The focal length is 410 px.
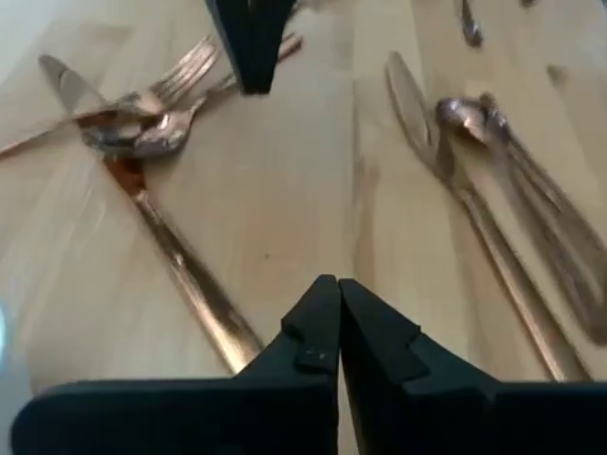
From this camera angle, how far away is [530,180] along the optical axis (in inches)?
8.58

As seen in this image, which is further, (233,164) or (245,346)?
(233,164)

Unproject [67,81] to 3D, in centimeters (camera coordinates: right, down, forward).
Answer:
(-12.5, -7.8, 21.7)

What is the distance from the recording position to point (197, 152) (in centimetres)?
19.9

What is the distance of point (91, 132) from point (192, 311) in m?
0.108

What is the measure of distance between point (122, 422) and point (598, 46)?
1.341ft

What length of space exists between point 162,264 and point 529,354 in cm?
14.9

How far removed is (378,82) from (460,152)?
69mm

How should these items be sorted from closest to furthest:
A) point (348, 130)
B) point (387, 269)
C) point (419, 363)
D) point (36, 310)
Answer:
1. point (419, 363)
2. point (36, 310)
3. point (387, 269)
4. point (348, 130)

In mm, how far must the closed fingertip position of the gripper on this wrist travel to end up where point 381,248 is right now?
75

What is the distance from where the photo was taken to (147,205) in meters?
0.177

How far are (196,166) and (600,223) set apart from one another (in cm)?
20.3

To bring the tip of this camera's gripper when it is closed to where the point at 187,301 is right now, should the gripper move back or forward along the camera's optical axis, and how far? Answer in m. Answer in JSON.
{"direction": "forward", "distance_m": 0.045}

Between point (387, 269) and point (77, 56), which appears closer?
point (387, 269)

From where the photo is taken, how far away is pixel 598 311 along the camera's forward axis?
6.82 inches

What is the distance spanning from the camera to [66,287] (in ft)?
0.497

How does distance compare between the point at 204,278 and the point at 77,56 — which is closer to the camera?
the point at 204,278

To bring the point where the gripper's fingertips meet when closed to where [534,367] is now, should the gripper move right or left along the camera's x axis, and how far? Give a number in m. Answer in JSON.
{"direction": "right", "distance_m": 0.079}

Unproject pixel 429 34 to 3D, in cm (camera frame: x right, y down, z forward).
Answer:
(9.0, -13.9, 29.4)

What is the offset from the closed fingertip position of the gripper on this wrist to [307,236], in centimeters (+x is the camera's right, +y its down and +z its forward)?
(-0.8, -1.6, 6.9)

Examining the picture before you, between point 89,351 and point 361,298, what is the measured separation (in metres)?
0.103

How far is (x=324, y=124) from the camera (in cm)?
22.3

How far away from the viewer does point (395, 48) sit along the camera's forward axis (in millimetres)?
278

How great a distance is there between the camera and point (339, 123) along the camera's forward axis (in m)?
0.225

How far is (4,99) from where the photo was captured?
20.3 cm

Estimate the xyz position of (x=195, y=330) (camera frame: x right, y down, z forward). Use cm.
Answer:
(-3.9, 3.7, 14.9)

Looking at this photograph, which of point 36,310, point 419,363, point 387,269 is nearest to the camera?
point 419,363
